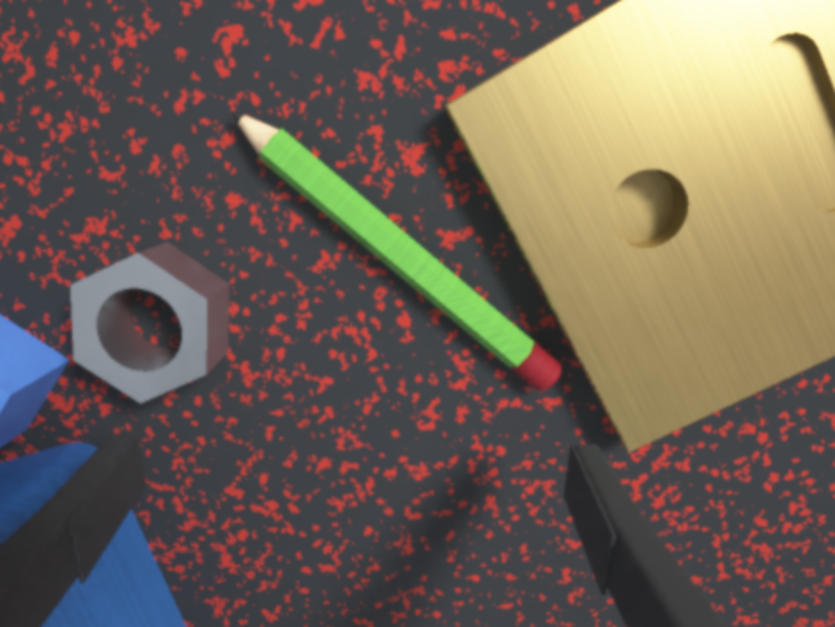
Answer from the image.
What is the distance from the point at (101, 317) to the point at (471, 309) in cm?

10.6 cm

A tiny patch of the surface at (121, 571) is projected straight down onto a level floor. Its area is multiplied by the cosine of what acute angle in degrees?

90°

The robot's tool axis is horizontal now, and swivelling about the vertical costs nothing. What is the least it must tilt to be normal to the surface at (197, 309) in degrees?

88°

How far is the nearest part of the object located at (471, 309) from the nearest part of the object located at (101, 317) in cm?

3.7 cm

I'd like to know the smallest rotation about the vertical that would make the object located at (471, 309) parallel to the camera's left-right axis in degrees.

40°

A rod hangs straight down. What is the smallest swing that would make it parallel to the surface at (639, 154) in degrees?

90°

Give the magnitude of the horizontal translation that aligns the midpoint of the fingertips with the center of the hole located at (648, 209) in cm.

9.9 cm

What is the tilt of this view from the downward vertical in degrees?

15°

